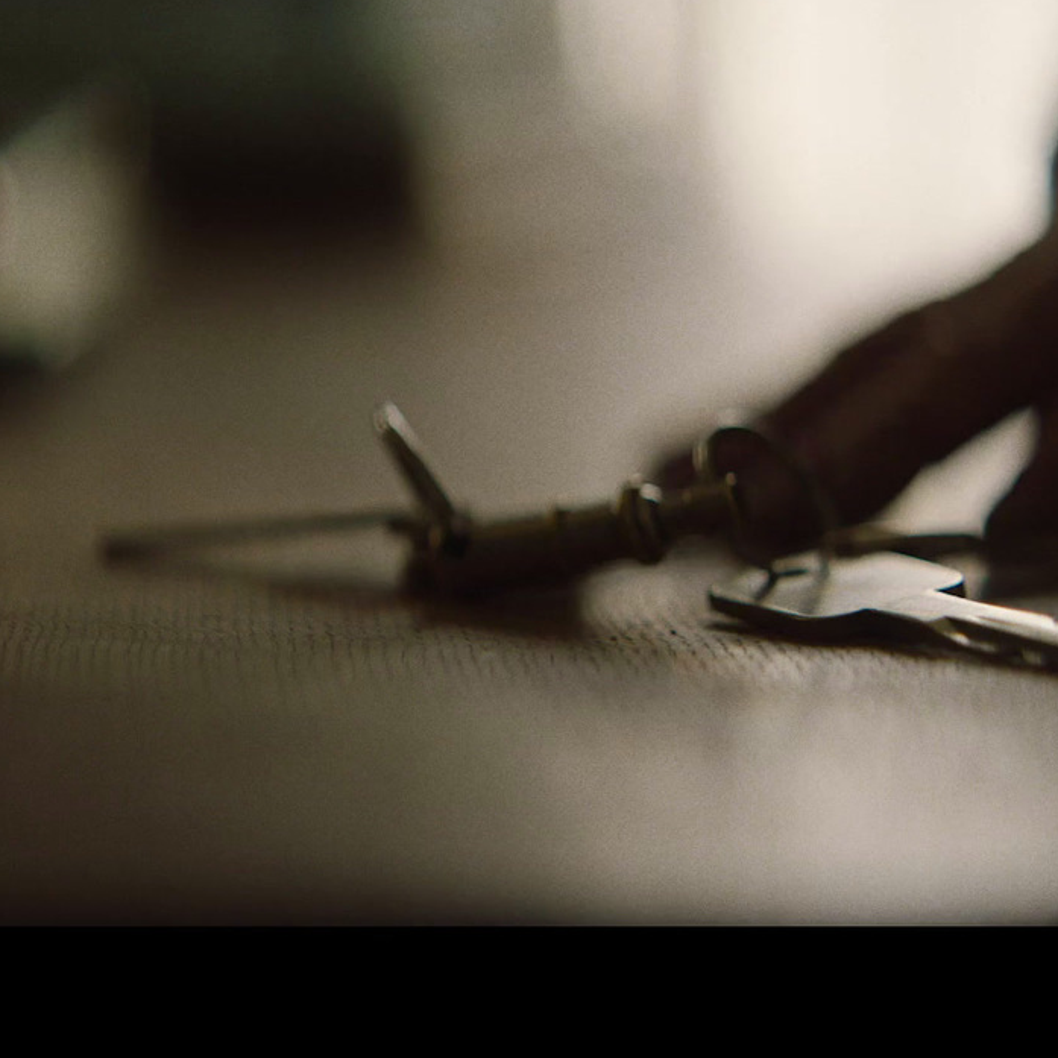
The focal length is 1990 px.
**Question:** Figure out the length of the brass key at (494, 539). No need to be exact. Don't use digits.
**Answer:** Eight centimetres.

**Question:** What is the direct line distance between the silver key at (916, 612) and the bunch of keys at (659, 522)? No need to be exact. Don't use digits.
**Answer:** Three centimetres.

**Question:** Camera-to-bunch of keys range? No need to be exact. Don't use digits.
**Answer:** Twenty-three centimetres.

